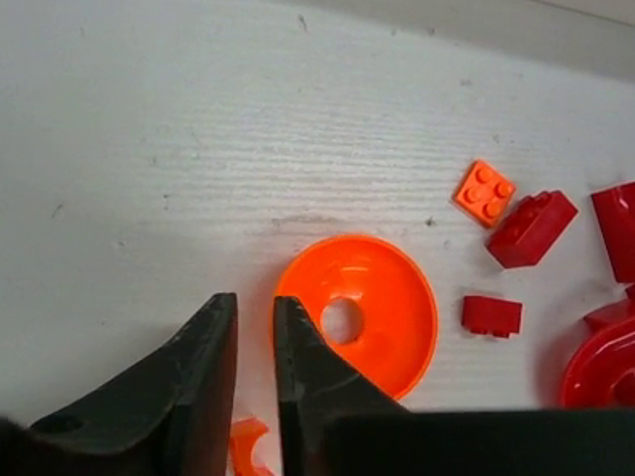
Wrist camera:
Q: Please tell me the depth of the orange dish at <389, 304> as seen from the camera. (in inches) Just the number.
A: 7.2
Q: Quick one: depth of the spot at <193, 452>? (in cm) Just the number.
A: 8.0
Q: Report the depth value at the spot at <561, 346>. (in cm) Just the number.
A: 20.8
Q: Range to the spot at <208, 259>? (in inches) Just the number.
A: 7.0
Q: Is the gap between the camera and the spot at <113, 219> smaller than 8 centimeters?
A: no
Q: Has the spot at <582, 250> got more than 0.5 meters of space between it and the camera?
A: no
